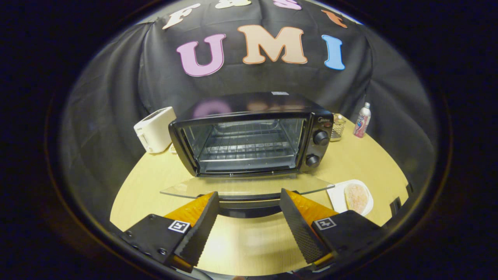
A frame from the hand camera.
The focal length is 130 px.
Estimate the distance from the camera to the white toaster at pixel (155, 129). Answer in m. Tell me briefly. The camera is 0.374m from the white toaster at pixel (155, 129).
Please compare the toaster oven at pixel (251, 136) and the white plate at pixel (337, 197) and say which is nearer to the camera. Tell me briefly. Should be the white plate.
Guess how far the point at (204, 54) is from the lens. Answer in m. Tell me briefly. I'd estimate 0.472m.
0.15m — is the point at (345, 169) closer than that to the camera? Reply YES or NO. NO.
